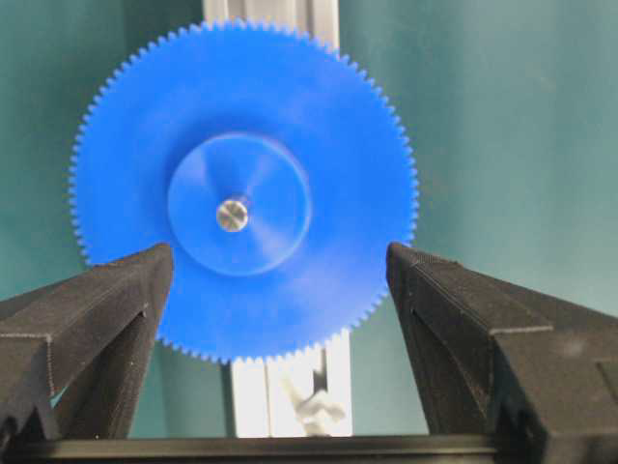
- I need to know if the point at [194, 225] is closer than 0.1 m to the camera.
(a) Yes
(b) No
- b
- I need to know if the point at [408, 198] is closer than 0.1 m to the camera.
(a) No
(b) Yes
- a
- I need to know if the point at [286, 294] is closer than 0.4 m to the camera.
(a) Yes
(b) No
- a
